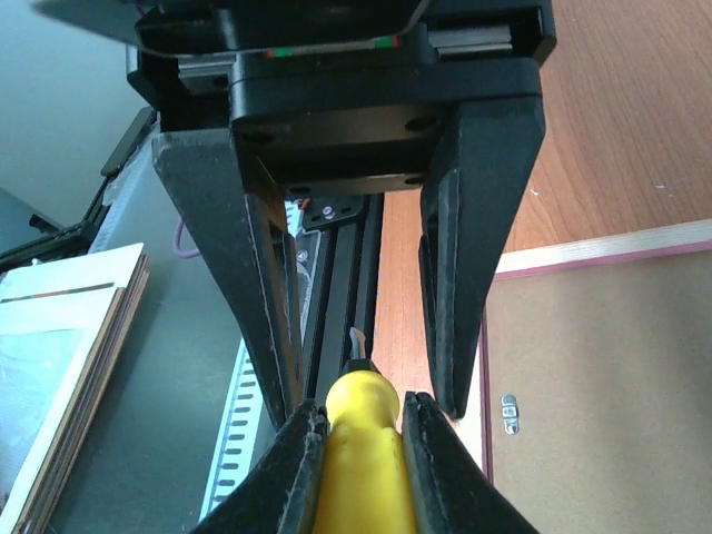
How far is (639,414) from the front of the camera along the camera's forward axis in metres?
0.23

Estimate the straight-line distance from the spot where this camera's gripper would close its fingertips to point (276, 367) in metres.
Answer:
0.03

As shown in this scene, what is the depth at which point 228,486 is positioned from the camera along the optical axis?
0.33 meters

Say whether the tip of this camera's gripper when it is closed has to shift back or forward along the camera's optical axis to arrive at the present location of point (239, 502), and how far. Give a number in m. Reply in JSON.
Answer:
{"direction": "back", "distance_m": 0.042}

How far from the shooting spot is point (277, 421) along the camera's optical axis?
11.1 centimetres

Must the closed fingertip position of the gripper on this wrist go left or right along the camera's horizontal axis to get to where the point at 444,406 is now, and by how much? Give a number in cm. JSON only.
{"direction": "right", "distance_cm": 2.2}

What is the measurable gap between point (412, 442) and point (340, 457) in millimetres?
12

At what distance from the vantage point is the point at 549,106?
38.6cm

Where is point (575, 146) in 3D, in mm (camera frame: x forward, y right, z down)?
(350, 178, -96)

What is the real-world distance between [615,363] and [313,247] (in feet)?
0.90

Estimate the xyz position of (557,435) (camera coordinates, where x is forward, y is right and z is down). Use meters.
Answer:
(0.244, 0.114, 0.097)

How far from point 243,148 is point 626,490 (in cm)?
24.5

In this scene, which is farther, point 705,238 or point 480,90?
point 705,238

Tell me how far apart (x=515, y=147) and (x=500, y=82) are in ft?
0.05

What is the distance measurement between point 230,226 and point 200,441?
33.1 centimetres

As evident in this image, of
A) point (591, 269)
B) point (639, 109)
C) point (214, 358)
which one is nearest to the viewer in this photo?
point (591, 269)

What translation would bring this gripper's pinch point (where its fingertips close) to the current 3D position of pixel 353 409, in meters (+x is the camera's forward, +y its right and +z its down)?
(-0.010, -0.002, -0.004)

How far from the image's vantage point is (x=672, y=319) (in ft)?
0.81

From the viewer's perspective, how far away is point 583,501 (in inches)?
8.82

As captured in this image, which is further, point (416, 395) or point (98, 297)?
point (98, 297)

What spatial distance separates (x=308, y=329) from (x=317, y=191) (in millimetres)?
245

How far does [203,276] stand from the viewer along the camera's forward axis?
495mm

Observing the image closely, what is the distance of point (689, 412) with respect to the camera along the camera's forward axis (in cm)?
22.2

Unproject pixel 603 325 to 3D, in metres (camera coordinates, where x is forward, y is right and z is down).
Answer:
(0.263, 0.151, 0.037)

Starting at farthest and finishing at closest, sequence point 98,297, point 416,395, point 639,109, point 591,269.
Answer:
point 98,297 > point 639,109 > point 591,269 > point 416,395

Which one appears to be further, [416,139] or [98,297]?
[98,297]

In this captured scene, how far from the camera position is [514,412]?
10.26 inches
